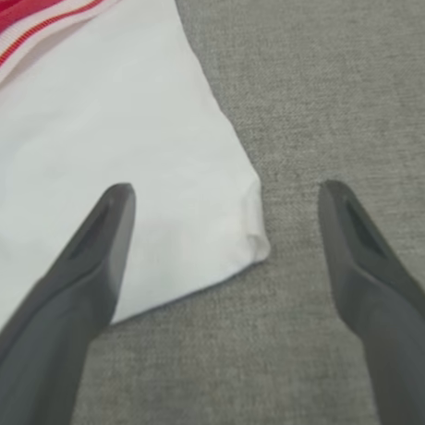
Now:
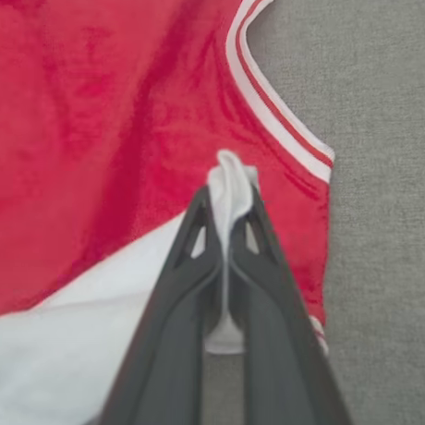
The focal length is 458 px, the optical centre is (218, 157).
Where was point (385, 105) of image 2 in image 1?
[264, 43]
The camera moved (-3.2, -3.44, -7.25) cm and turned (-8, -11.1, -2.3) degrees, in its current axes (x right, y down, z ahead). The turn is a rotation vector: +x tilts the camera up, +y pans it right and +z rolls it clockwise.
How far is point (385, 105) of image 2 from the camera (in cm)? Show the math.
Same point in image 1: (264, 43)
Lens distortion: small
Corrected for the turn = (264, 43) rotated by (8, 11.1, 2.3) degrees = (368, -30)
Disparity in y = -30 − 105 = -135 px
Pixels from centre = -30 − 157 = -187 px
Depth = (focal length × move down − pixels from centre × move ahead) / disparity = (458 × (-3.44) − (-187) × (-7.25)) / (-135) = (-1575.52 − 1355.75) / (-135) = -2931.27 / (-135) = 21.7 cm
